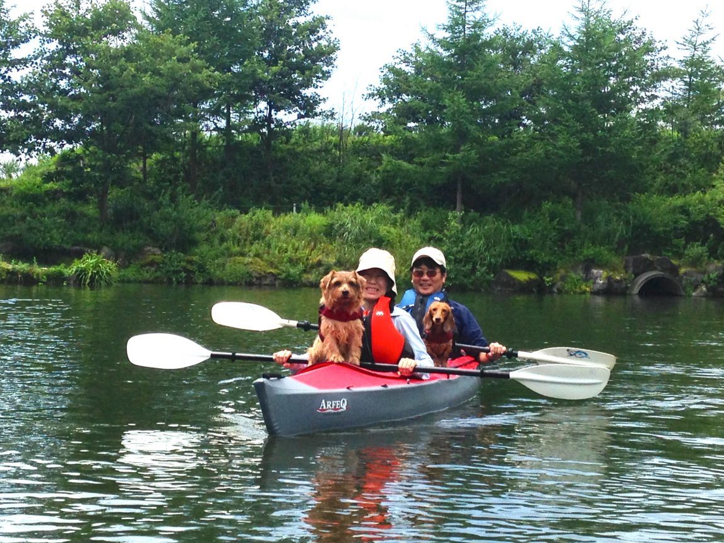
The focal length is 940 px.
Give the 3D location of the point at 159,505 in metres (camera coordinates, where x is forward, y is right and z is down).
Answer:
(6.23, -1.35, 1.55)

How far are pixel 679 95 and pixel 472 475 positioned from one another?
39422 mm

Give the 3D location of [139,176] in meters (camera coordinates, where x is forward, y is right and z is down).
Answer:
(36.49, -8.66, -3.69)

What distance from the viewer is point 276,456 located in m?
7.79

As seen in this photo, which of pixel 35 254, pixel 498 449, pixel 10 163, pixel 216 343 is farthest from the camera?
pixel 10 163

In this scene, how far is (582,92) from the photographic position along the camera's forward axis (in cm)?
3437

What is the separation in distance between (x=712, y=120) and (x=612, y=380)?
109 ft

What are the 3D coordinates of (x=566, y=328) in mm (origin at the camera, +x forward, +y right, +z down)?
(18723, 4071, 1137)

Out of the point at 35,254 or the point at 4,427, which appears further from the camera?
the point at 35,254

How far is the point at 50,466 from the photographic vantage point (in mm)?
7132

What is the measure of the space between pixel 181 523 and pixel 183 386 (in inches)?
218

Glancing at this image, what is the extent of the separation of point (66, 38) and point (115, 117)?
3.13 metres

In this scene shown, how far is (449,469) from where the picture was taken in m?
7.53

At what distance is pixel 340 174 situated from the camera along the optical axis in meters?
39.2

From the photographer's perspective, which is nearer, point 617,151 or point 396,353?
point 396,353

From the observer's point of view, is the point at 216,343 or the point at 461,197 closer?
the point at 216,343

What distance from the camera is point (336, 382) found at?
8.59 meters

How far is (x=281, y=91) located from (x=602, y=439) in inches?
1188

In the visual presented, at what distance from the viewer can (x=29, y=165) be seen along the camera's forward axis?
39340 millimetres

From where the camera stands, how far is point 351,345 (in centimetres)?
881

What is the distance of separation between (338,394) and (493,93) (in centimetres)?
2763

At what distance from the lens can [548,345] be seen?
15.6 meters

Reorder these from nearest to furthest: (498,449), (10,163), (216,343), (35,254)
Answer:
(498,449), (216,343), (35,254), (10,163)
